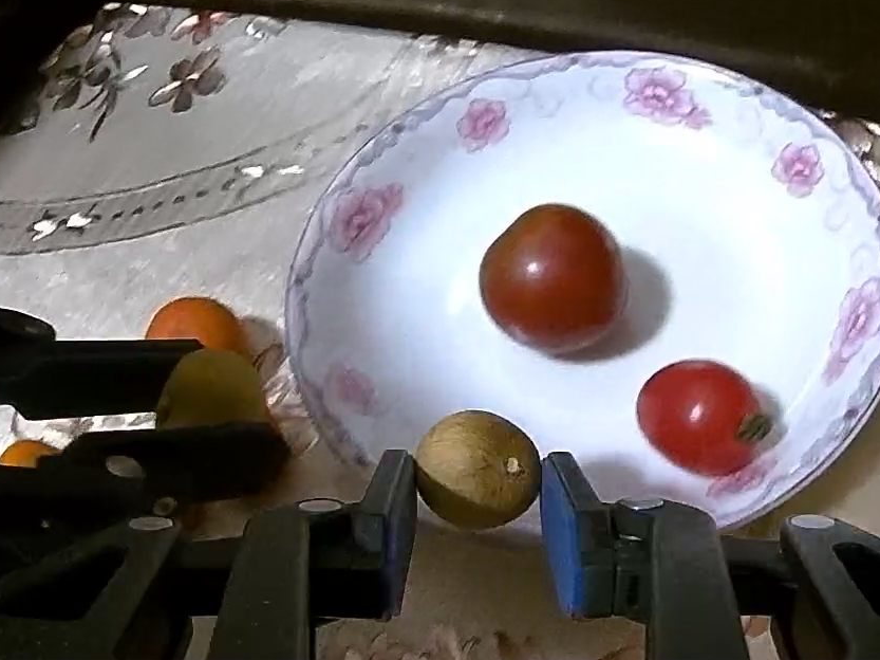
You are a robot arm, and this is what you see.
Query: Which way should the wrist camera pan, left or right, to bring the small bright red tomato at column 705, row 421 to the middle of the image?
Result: Right
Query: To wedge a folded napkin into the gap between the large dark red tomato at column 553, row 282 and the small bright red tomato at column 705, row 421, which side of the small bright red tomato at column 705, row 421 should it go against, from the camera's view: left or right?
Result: Left
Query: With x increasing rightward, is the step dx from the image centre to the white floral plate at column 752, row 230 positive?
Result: Yes
